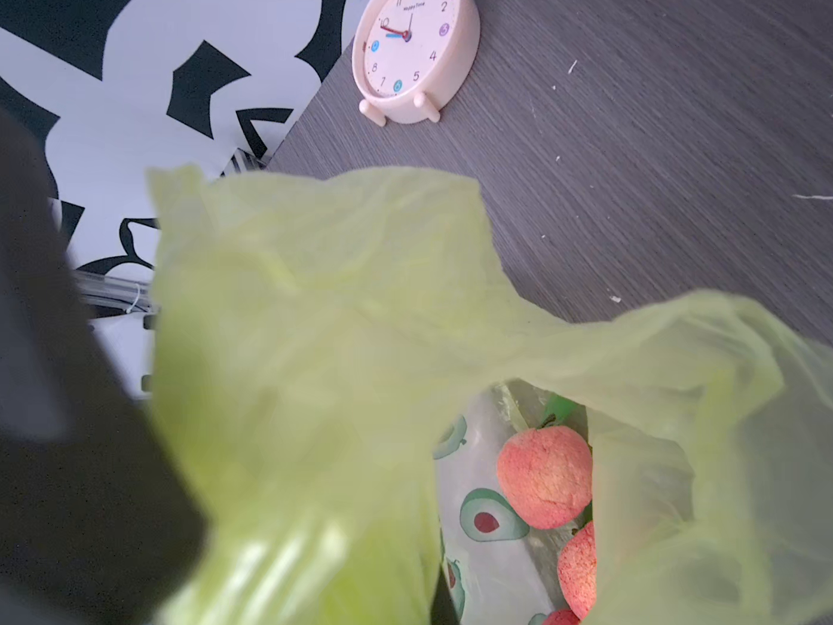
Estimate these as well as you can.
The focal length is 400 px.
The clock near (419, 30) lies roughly 41.0 centimetres from the fingertips.
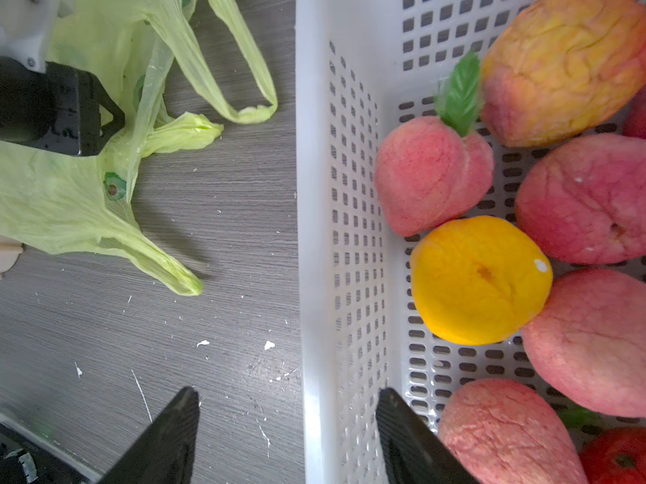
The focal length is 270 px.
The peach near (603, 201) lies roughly 16.4 centimetres from the fingertips.
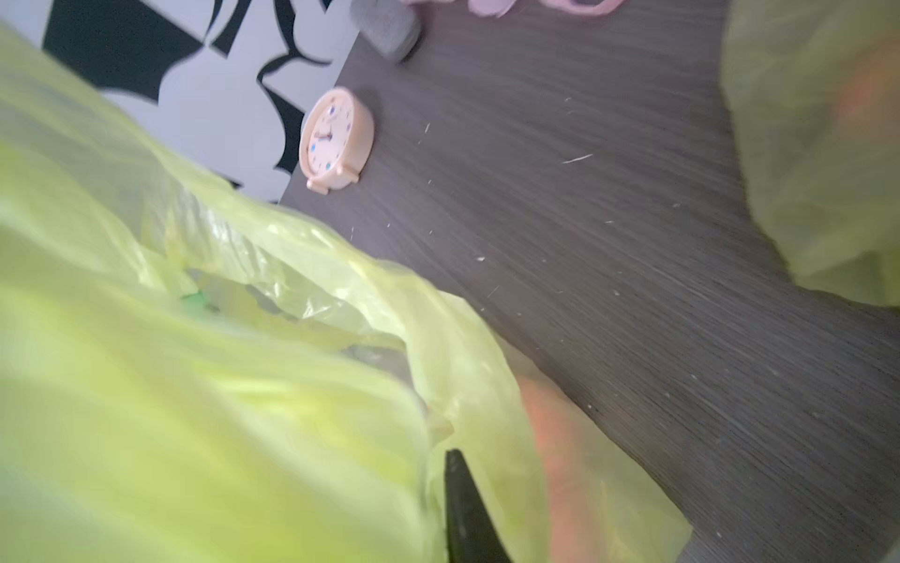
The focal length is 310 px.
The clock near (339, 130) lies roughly 44.1 centimetres from the fingertips.
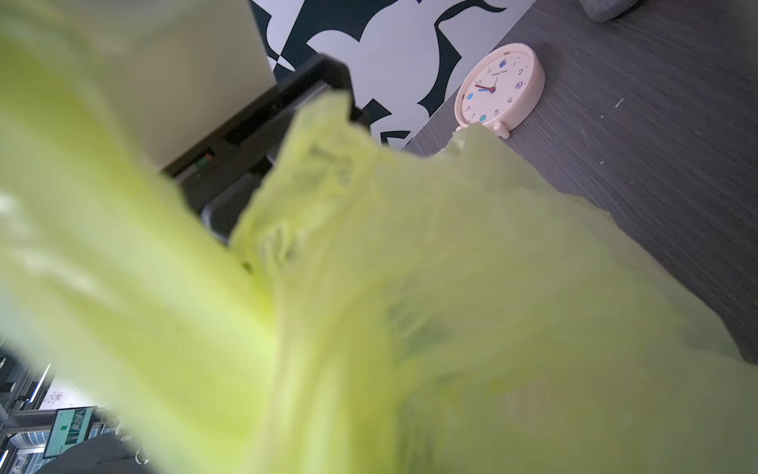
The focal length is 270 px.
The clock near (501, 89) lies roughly 44.2 centimetres from the fingertips.
